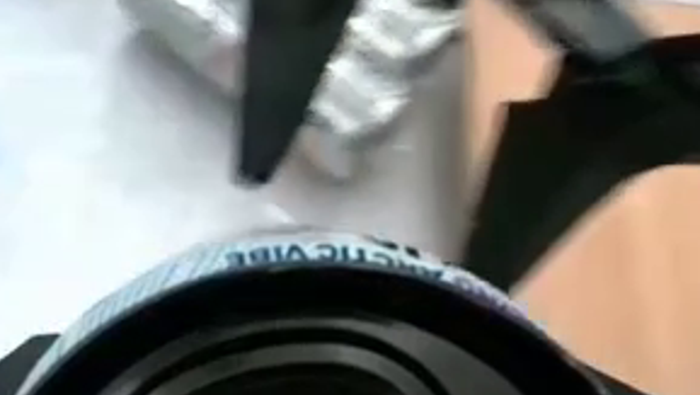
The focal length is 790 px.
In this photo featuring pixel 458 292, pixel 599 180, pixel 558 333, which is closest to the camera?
pixel 458 292

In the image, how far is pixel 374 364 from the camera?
0.08 m

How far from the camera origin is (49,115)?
40.2cm

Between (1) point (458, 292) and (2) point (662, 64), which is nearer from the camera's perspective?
(1) point (458, 292)

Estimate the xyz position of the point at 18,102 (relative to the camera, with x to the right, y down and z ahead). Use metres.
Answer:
(-0.177, -0.052, 0.402)

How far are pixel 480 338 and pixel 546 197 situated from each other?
0.15 m

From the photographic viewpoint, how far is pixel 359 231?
41.0 cm

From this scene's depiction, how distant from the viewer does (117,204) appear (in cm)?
38.4

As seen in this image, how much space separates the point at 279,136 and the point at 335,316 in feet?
0.34

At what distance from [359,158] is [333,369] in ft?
1.04

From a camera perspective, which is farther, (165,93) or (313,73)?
(165,93)

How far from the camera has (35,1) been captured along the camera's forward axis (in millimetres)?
441

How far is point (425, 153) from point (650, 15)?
146mm

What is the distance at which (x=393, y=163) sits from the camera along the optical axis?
17.27 inches

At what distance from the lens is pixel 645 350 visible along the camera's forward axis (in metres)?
0.36

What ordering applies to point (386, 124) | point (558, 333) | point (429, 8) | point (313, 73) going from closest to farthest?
point (313, 73)
point (558, 333)
point (386, 124)
point (429, 8)

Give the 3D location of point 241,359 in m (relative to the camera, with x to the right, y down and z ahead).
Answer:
(-0.010, 0.015, 0.073)

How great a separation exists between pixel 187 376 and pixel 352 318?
16 mm

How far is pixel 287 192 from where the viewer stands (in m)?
0.41

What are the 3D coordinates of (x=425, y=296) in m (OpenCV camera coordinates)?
(0.006, 0.009, 0.073)

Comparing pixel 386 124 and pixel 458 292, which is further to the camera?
pixel 386 124

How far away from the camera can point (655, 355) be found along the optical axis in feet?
1.18
